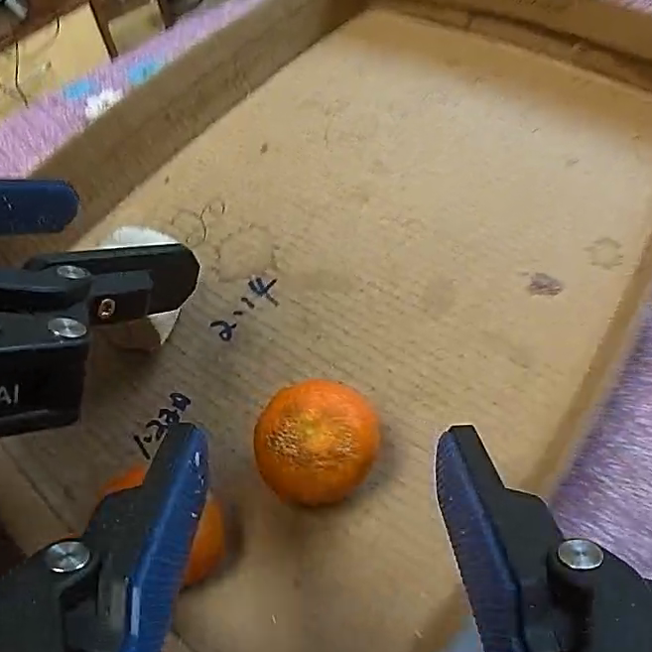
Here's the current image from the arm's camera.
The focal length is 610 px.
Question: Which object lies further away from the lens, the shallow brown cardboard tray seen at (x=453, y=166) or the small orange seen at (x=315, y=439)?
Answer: The shallow brown cardboard tray

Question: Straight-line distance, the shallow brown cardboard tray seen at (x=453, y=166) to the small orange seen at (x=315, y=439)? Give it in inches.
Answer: 4.9 in

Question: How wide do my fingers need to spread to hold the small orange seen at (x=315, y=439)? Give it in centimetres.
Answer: 3.0 cm

